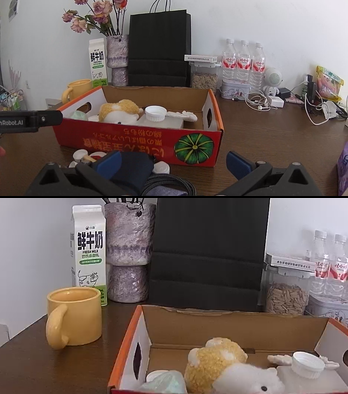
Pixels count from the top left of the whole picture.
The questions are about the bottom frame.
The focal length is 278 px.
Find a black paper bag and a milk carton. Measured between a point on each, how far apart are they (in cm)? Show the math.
Black paper bag: pixel (211, 244), depth ≈ 59.7 cm
Milk carton: pixel (87, 255), depth ≈ 56.2 cm
Difference in the image plane ≈ 27.2 cm
Depth difference = 59.7 − 56.2 = 3.5 cm
Total distance = √(difference in the image plane² + depth difference²) = √(27.2² + 3.5²) = 27.4 cm
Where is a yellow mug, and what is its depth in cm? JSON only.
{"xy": [74, 322], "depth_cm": 40.9}
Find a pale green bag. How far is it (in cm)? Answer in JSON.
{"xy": [167, 383], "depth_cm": 24.0}
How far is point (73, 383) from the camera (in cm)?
33.0
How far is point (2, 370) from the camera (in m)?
0.33
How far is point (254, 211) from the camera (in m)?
0.56
